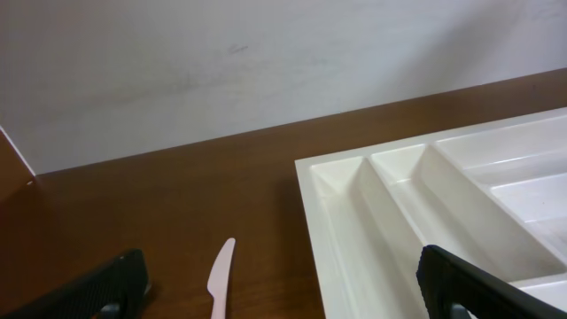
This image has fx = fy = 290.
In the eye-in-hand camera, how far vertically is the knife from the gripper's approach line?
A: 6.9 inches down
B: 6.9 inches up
A
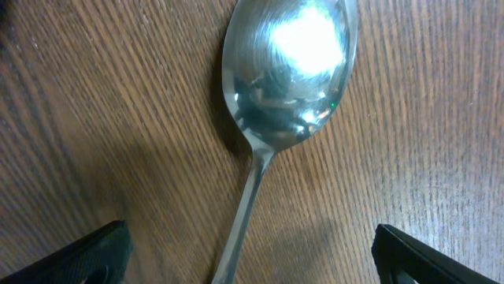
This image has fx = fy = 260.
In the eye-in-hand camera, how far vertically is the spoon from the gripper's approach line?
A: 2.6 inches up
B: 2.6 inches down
A
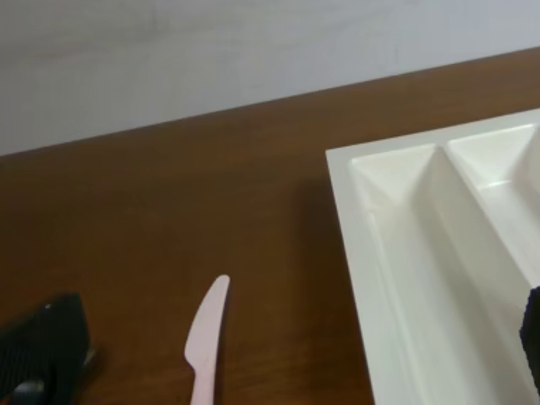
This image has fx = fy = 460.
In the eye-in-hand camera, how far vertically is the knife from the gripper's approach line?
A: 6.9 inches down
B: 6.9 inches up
A
